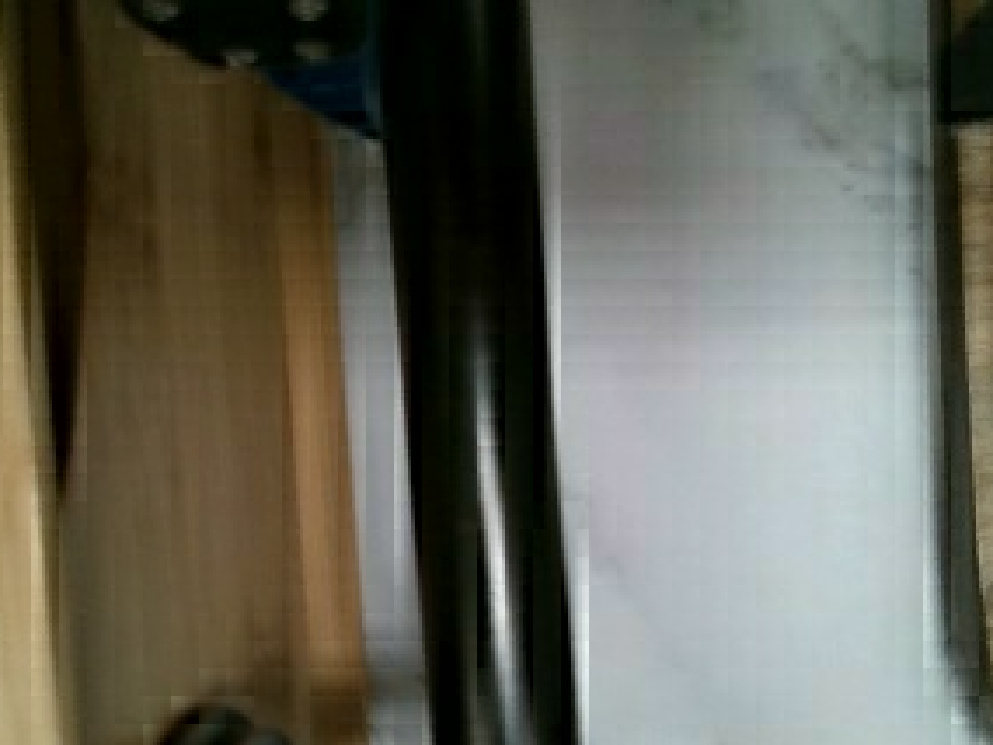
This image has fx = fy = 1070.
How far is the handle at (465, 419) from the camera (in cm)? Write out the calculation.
True size ~ 2.0 cm
Endpoints: (410, 424), (552, 413)
Apparent size = sqrt((552 - 410)**2 + (424 - 413)**2) = 142 px
Depth = focal length * true size / apparent size = 1070 * 2.0 / 142 = 15.1 cm
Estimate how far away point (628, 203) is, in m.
0.227
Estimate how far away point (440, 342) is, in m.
0.143
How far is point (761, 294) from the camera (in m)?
0.222
